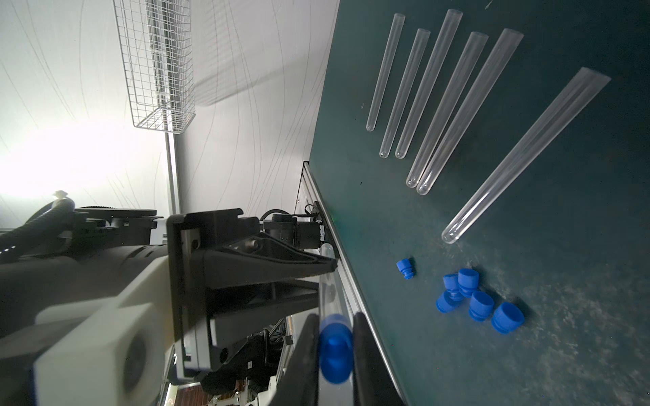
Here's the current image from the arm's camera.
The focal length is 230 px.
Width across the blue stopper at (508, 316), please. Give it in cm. 2.2 centimeters
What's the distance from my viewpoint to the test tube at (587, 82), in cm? 14.5 centimeters
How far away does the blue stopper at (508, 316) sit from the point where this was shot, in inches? 6.5 inches
